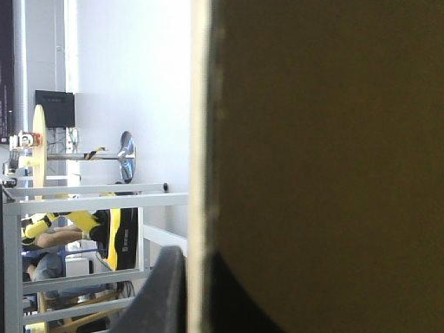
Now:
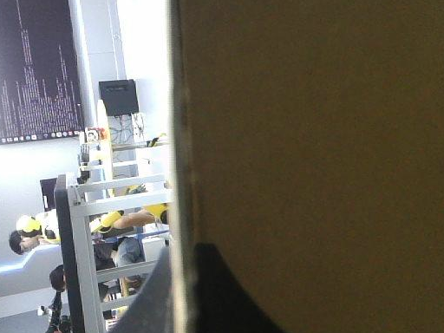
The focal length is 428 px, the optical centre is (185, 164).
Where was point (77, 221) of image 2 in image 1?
[9, 220]
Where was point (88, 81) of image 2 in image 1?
[23, 88]
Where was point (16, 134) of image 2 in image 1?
out of view
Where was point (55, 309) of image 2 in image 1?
out of view
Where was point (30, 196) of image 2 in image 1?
out of view
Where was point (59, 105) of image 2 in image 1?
out of view
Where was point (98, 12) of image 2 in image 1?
[43, 21]
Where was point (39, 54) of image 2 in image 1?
out of view
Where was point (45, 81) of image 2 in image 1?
out of view
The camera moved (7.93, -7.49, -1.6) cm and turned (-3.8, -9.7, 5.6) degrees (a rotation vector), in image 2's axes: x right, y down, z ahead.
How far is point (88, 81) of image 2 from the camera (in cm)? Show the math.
Same point in image 1: (23, 88)
Lens distortion: small
Corrected for the turn = (23, 88) rotated by (3.8, 9.7, -5.6) degrees = (92, 75)
Parallax in y = 75 - 81 = -6 px, too small to triangulate
Estimated depth: about 584.8 cm
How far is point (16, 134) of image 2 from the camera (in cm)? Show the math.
Same point in image 1: out of view, so can't triangulate
Estimated depth: about 561.1 cm
